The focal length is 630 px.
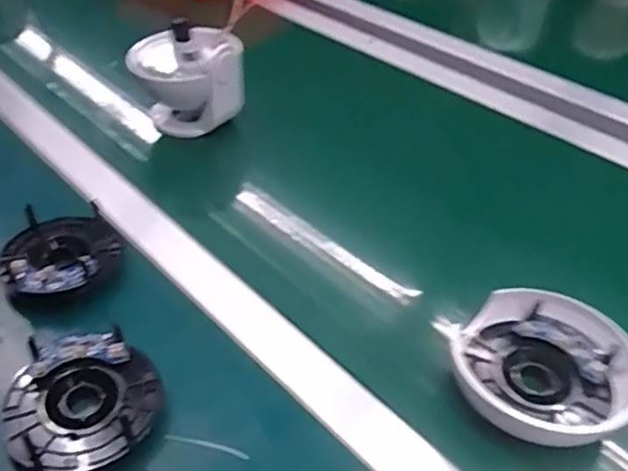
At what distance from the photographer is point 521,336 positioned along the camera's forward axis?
463 mm

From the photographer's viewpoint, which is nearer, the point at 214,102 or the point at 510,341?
the point at 510,341

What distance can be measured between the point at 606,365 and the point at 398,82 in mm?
452

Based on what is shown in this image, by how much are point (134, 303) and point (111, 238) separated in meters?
0.077

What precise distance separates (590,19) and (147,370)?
3.829 ft

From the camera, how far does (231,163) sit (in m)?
0.747

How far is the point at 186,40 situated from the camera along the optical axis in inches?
25.74

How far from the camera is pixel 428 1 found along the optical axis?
1.503 metres

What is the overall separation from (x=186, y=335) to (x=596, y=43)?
115.1cm

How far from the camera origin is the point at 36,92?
70.1 centimetres

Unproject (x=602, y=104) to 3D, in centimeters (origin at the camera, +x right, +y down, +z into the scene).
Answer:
(40.5, -18.4, 93.9)

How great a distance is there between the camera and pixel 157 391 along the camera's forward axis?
41.4cm

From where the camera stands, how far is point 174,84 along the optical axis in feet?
2.159

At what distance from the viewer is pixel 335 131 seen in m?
0.777

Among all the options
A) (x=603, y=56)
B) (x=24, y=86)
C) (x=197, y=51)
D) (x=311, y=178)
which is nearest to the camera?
(x=197, y=51)

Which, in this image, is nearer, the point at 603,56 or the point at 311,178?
the point at 311,178

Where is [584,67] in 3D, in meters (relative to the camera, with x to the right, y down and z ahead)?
(0.539, -0.335, 1.331)

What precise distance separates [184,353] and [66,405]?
0.286 feet

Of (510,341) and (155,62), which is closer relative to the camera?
(510,341)

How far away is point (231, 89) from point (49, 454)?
0.430 meters

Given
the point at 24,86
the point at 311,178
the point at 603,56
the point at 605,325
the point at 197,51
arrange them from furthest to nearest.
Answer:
the point at 603,56 > the point at 311,178 > the point at 24,86 > the point at 197,51 > the point at 605,325

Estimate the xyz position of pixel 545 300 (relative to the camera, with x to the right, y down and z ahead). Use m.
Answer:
(0.164, 0.047, 0.466)

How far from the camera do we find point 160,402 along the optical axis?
0.410m
